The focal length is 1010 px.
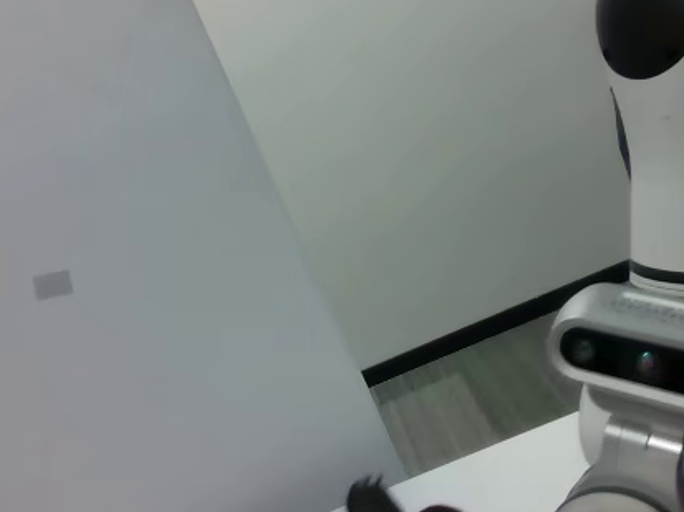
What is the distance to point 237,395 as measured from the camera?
2.848ft

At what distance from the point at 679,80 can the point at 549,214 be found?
215.9 centimetres

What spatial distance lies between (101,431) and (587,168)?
1.956m

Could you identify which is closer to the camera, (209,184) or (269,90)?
(209,184)

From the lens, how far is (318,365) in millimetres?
878

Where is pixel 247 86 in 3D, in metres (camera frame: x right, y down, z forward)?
(-0.224, -0.404, 2.383)

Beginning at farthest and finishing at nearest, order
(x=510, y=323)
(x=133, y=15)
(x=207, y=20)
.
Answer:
(x=510, y=323), (x=207, y=20), (x=133, y=15)

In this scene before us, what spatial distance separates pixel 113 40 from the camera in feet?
2.631

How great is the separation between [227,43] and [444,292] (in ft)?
2.725

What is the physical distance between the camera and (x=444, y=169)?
252.1 cm

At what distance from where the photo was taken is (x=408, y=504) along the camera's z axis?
80.8cm

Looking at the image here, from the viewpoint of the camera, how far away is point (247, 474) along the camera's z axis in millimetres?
881

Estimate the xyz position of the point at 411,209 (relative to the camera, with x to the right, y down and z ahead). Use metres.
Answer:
(0.173, -0.116, 2.528)

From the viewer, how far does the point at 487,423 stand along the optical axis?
7.920ft

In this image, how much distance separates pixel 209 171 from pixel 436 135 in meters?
1.713

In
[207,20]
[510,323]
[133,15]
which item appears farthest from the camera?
[510,323]

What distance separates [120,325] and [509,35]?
1.833 m

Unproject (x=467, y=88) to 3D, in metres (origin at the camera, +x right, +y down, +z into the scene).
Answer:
(0.306, -0.409, 2.483)

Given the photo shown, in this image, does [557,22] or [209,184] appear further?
[557,22]

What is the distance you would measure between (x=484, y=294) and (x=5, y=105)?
6.370 feet

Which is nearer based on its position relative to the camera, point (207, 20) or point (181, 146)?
point (181, 146)

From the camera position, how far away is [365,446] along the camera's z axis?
89.7cm

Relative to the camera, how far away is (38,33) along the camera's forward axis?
79.0 centimetres
